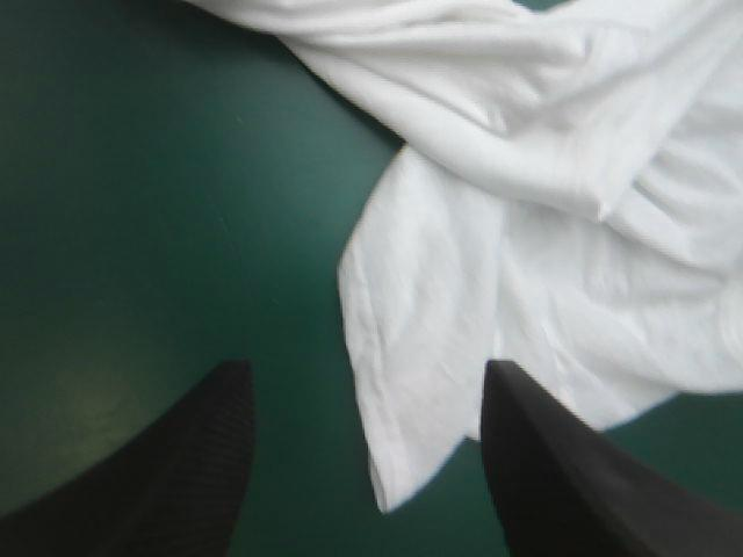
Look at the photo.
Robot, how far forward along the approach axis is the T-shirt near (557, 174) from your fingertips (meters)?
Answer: about 0.188 m
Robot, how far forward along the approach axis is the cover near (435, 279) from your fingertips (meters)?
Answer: about 0.177 m
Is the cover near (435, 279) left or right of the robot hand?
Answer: right
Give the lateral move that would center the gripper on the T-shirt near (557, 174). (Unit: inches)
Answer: right: 3.9 in
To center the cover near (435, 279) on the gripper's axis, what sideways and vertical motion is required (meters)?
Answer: right: 0.037 m, then down: 0.050 m
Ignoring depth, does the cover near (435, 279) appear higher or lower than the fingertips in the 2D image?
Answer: higher
